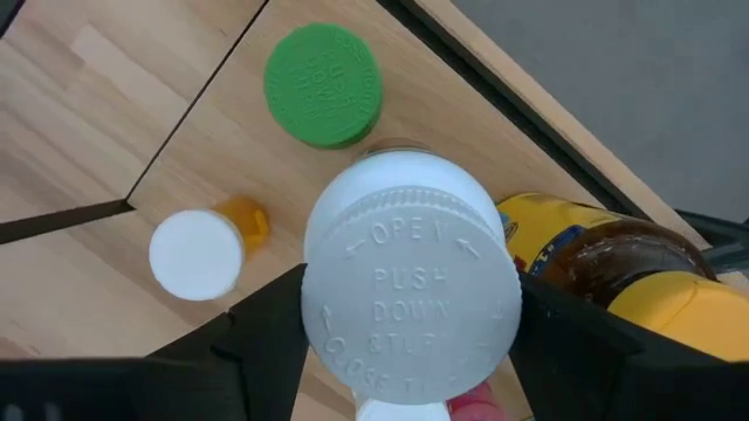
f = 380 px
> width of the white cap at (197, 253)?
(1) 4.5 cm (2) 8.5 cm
(1) 4.5 cm
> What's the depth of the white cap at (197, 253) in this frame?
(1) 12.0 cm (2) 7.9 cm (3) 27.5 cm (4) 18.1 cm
(4) 18.1 cm
